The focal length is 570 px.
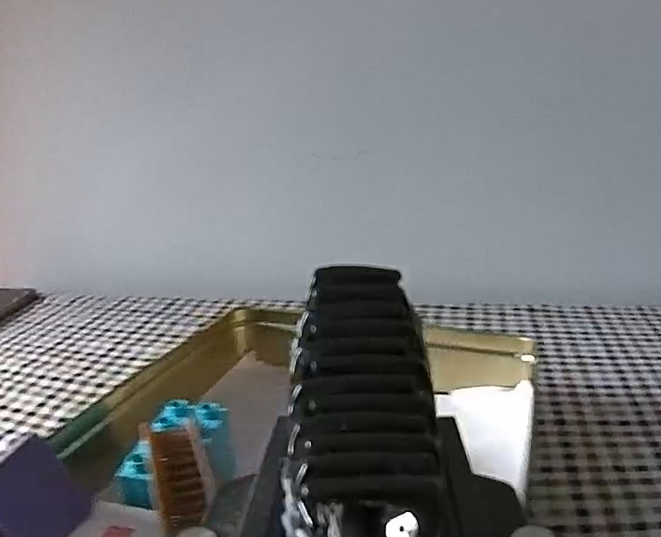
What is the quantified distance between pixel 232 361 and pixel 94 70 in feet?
1.10

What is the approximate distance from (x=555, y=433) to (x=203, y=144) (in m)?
0.38

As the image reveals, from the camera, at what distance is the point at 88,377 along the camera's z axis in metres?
0.36

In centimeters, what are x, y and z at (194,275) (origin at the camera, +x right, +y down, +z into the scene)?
(-13.1, 0.7, 53.5)

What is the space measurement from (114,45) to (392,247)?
325 mm

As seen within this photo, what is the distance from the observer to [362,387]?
0.346ft

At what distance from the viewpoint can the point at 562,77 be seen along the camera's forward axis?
43.7 cm

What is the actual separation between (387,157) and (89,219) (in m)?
0.30

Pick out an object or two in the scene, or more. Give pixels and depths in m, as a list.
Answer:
- brown comb (182, 474): 0.186 m
- teal brick (196, 423): 0.206 m
- gold tin (474, 339): 0.304 m
- purple block (29, 497): 0.170 m

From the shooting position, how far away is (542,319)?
1.458 ft

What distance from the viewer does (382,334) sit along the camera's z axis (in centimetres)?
12.0

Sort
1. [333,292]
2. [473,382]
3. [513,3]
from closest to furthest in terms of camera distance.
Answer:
[333,292] < [473,382] < [513,3]

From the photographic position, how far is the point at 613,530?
0.673ft

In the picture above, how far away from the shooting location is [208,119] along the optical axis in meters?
0.49

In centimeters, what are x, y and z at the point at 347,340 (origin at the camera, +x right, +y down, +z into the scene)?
(0.3, 1.5, 11.6)

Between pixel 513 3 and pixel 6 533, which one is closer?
pixel 6 533

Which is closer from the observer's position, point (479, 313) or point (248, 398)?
point (248, 398)

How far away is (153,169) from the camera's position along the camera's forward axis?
20.18 inches
